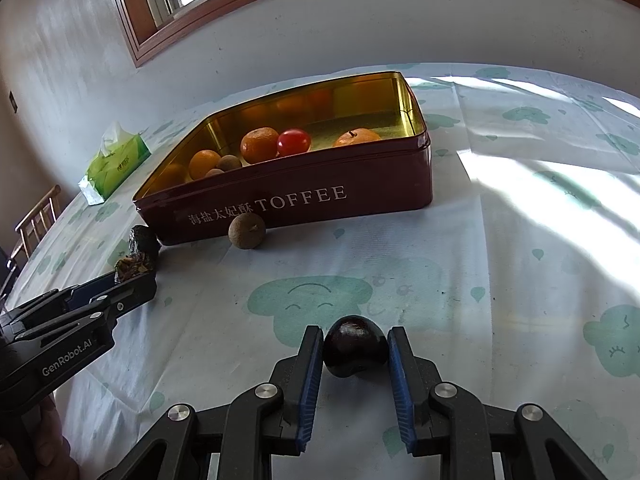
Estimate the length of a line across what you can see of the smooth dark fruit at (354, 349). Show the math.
Physical size ≈ 2.3 cm
Opposite edges: (344, 316), (361, 370)
Size in pixels = sqrt((361 - 344)^2 + (370 - 316)^2) = 57 px
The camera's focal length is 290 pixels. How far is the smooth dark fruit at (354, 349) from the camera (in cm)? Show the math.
Depth = focal length * physical size / size in pixels = 290 * 2.3 / 57 = 11.7 cm
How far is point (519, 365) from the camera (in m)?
0.108
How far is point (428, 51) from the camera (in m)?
0.497
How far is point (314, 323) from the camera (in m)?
0.144
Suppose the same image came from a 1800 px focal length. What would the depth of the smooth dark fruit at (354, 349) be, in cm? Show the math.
Depth = focal length * physical size / size in pixels = 1800 * 2.3 / 57 = 72.6 cm
